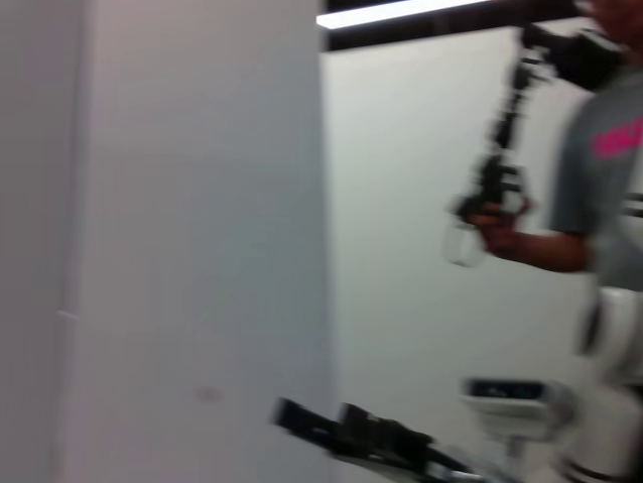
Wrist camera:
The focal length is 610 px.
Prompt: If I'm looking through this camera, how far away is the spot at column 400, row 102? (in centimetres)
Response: ~315.0 centimetres.

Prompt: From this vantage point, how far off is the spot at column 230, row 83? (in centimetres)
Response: ~103.2 centimetres.

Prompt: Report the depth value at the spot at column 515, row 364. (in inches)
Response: ~100.4 inches.

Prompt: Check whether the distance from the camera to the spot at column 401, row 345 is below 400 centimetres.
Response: Yep.

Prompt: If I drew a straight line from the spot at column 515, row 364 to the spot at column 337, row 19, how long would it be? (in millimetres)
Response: ~2383 millimetres.

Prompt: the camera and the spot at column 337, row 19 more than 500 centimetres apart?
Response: Nope.

